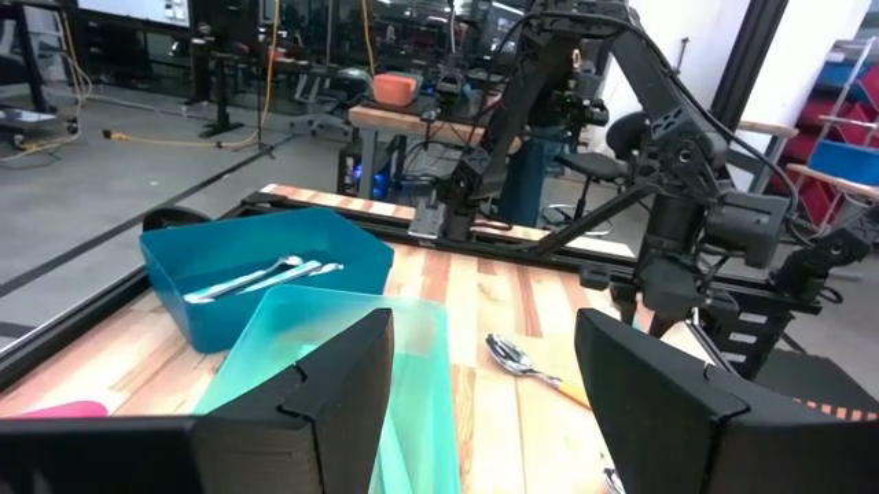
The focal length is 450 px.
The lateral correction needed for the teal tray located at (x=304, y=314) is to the left.
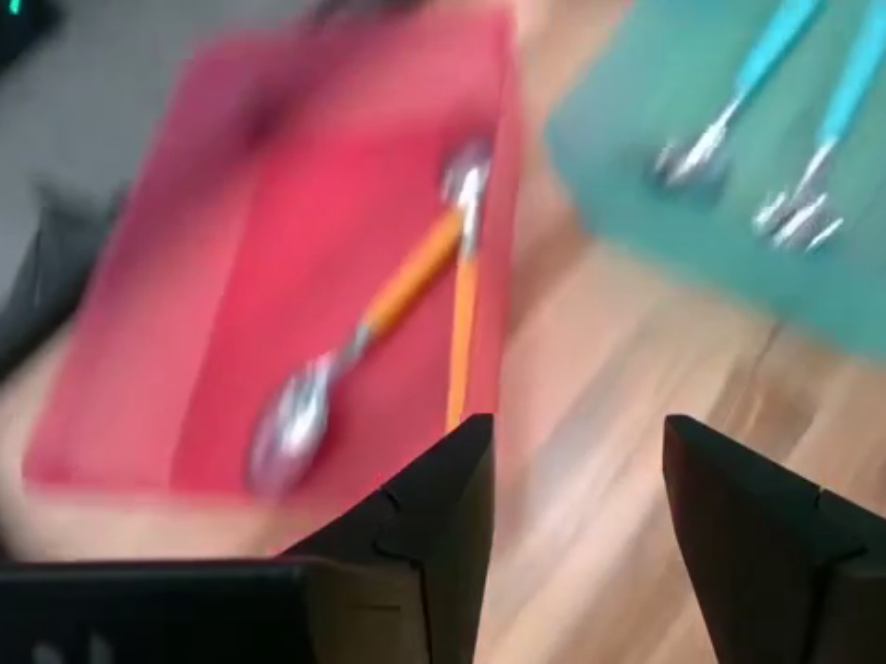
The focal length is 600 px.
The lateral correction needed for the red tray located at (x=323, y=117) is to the left.
